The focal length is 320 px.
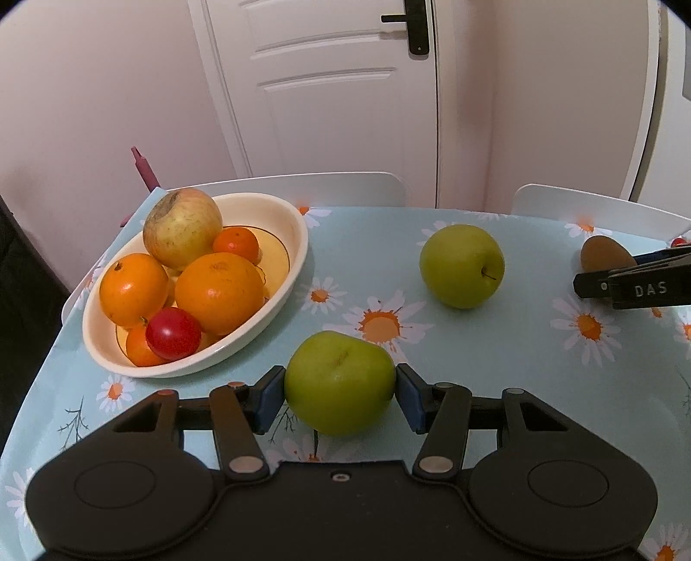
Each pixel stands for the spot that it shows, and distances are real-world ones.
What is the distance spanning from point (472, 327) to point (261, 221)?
0.199 m

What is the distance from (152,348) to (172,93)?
1040 mm

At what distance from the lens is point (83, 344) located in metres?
0.215

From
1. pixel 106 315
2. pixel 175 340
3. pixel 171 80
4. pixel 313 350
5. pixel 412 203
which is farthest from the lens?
pixel 412 203

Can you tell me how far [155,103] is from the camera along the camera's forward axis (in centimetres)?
72.6

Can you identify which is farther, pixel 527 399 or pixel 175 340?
pixel 175 340

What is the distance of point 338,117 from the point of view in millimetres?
1010

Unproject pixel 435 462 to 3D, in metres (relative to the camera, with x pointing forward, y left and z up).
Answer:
(0.062, -0.020, -0.035)

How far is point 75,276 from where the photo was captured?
0.574 metres

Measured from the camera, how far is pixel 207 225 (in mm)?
233

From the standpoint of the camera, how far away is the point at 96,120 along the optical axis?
53.8 centimetres

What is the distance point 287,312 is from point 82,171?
746mm

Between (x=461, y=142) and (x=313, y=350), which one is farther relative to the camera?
(x=461, y=142)

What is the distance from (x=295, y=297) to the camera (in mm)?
233

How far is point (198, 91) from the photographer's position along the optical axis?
902 millimetres

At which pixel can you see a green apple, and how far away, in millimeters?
[340,382], 123 millimeters

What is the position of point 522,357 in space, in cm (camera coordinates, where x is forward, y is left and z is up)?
(17.5, -11.1, -3.6)

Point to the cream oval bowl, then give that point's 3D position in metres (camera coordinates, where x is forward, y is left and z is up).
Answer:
(283,207), at (0.258, 0.050, 0.076)

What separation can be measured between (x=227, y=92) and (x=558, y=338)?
126.9 cm
